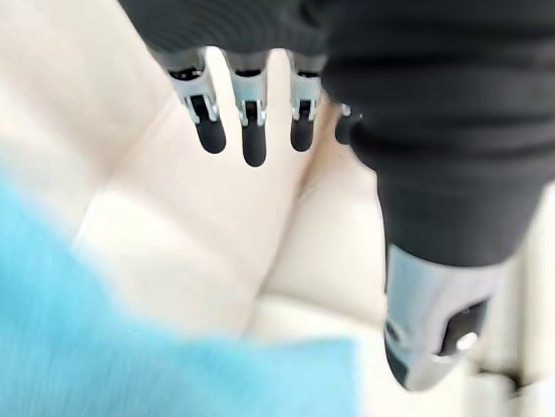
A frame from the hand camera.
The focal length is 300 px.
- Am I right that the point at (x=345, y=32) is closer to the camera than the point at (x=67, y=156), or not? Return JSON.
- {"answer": true}
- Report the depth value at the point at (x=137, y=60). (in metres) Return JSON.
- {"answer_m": 0.262}
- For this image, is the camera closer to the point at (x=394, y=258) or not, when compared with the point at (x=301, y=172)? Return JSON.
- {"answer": true}
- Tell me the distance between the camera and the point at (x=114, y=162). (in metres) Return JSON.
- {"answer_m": 0.252}
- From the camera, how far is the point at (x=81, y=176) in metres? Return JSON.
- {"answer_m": 0.228}
